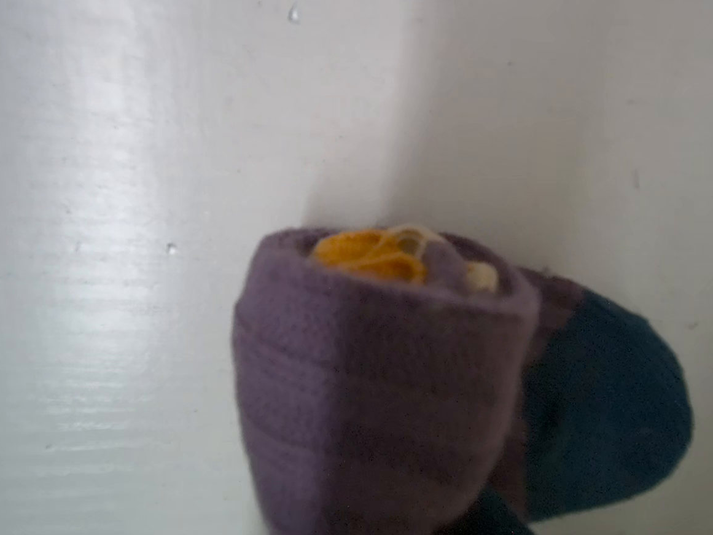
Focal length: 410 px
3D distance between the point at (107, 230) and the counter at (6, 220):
2 cm
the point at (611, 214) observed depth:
11 cm
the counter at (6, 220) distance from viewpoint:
8 cm
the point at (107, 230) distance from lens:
9 cm
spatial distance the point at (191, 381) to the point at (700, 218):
14 cm
